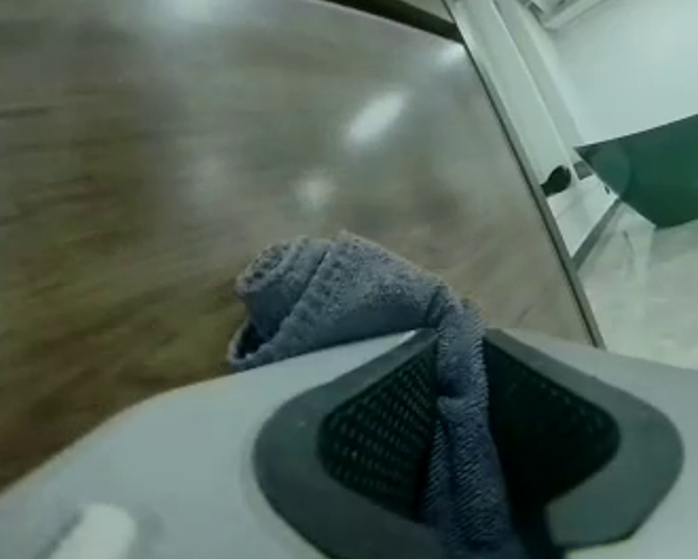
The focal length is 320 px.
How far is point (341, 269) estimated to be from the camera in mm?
101

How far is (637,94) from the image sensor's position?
2.128 metres

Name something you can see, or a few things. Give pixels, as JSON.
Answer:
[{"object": "glossy door", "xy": [89, 170]}]

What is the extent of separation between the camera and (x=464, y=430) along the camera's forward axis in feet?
0.345

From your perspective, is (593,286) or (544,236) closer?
(544,236)

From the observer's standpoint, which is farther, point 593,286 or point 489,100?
point 593,286

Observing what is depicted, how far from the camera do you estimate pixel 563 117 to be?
2245 mm

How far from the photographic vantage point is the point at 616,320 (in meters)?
0.845

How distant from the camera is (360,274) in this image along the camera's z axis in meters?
0.102

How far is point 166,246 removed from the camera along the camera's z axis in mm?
93

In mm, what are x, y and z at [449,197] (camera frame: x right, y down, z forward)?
(52, -42, 159)

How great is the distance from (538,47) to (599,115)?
1250mm

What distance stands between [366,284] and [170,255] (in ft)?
0.190

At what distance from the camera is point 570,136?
2265 mm

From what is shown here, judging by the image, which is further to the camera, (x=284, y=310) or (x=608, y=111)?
(x=608, y=111)

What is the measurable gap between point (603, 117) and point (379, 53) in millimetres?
4129

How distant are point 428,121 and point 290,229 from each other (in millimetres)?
106

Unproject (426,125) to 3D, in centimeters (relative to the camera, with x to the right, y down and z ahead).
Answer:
(4.0, -8.4, 15.8)
